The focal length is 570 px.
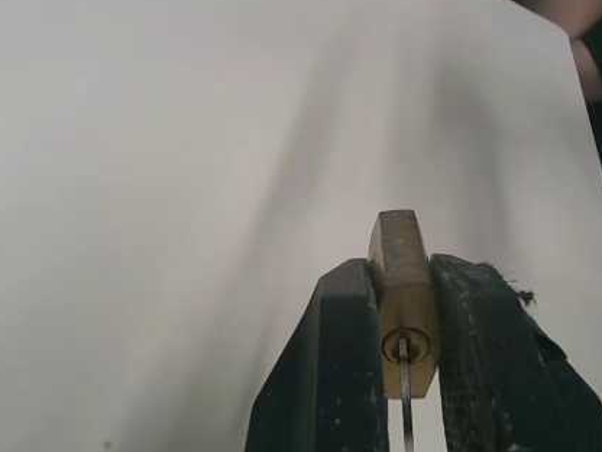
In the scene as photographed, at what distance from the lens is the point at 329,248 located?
0.215m

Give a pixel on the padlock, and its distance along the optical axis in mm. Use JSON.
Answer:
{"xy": [403, 302], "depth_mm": 89}

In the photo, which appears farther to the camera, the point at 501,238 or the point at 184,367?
the point at 501,238

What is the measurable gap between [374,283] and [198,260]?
4.24 inches

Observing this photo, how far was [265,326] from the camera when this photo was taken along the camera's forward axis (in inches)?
7.21

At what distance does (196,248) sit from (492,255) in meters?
0.131

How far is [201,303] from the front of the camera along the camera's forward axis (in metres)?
0.181

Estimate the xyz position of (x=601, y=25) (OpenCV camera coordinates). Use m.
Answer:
(0.416, -0.279, 0.751)

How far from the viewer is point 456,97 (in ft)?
1.097

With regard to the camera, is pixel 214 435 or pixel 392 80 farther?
pixel 392 80

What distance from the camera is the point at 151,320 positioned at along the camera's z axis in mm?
171

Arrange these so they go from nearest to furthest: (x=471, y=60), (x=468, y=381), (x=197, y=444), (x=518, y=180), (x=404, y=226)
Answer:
(x=468, y=381) < (x=404, y=226) < (x=197, y=444) < (x=518, y=180) < (x=471, y=60)

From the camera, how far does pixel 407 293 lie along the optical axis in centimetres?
8.9

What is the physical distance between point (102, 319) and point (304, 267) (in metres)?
0.070

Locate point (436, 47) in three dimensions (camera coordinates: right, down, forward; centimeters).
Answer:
(9.0, -11.9, 37.2)

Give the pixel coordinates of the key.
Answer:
[405, 410]

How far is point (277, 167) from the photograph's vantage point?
0.773 ft

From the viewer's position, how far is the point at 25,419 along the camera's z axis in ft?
0.469

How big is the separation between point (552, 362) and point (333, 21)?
311mm
